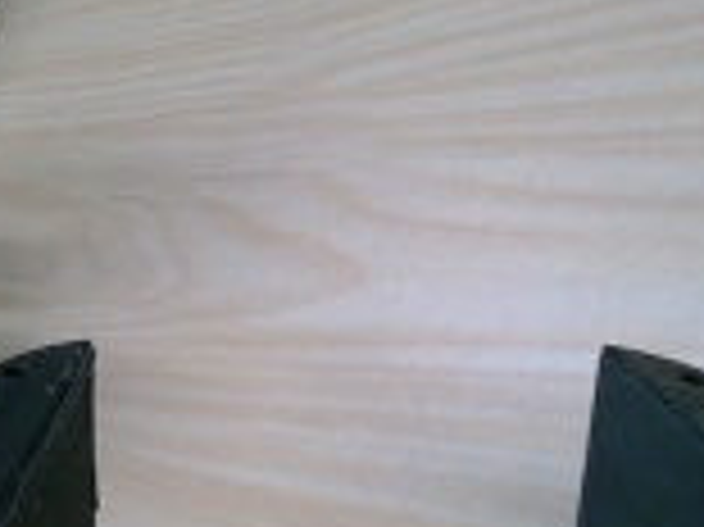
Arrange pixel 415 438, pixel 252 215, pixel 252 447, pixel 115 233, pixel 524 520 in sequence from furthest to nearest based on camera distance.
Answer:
pixel 115 233 → pixel 252 215 → pixel 252 447 → pixel 415 438 → pixel 524 520

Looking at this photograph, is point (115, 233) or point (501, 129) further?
point (115, 233)

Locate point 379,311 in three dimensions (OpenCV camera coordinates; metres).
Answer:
(0.005, 0.010, 0.211)

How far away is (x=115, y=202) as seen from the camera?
11.69 inches

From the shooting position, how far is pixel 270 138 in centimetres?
26.6

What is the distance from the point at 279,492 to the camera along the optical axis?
0.202 metres

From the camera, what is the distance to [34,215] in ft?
1.067

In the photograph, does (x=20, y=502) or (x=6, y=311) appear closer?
(x=20, y=502)

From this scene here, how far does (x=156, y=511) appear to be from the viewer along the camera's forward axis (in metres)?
0.222

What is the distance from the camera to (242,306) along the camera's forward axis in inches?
9.40

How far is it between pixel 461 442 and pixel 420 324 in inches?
1.15

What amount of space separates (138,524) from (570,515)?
0.105 meters

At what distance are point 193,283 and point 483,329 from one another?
0.299 ft

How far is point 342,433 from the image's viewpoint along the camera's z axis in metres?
0.200

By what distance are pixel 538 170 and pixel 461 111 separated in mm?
30

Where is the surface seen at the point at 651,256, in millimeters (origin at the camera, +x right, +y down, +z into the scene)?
(52, -1, 179)

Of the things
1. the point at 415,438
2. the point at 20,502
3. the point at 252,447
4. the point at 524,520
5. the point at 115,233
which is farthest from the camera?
the point at 115,233

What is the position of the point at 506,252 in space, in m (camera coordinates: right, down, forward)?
(0.030, -0.002, 0.199)

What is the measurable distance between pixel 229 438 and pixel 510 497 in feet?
0.239

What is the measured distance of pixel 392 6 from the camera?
26.0cm

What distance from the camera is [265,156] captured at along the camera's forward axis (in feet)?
0.862

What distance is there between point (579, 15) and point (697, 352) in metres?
0.086

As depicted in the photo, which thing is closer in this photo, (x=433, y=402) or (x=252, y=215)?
(x=433, y=402)
